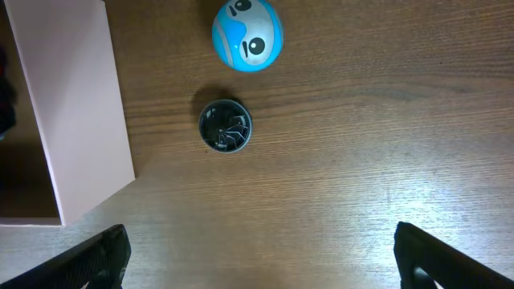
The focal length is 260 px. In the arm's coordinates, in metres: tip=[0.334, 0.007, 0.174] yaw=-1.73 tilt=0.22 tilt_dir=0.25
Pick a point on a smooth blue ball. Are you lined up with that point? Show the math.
Smooth blue ball: at (246, 26)
Going straight down, the gripper lands at: (271, 137)
Error right in the image ≈ -0.017 m
Error up in the image ≈ 0.095 m
Image right, in the arm's axes = (cos(yaw), sin(yaw)) = (cos(-1.73), sin(-1.73)) = (-0.159, -0.987)
Image up, in the arm's axes = (-sin(yaw), cos(yaw)) = (0.987, -0.159)
Move = error right × image right + error up × image up = -0.017 × (-0.159, -0.987) + 0.095 × (0.987, -0.159) = (0.096, 0.002) m
Goal = tip + move = (0.334, 0.007) + (0.096, 0.002) = (0.430, 0.009) m
Length of the move = √(0.096² + 0.002²) = 0.096 m
Lined up (within 0.02 m)? 0.096 ≥ 0.02, so no
